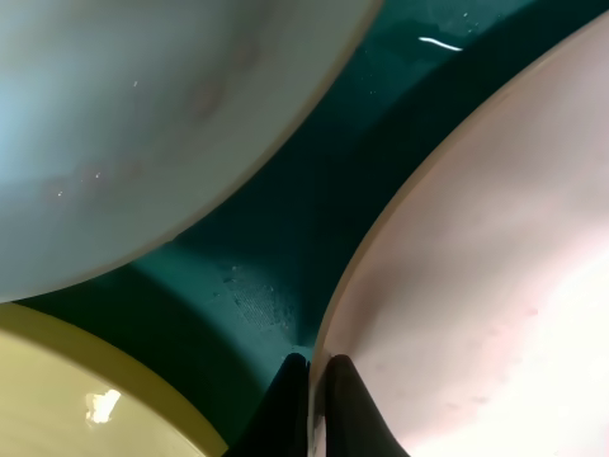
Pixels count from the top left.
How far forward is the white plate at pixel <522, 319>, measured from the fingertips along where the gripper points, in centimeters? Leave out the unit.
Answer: 0.8
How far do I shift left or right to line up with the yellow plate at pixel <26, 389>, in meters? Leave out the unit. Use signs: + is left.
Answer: +0.072
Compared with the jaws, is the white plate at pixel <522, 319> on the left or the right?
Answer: right
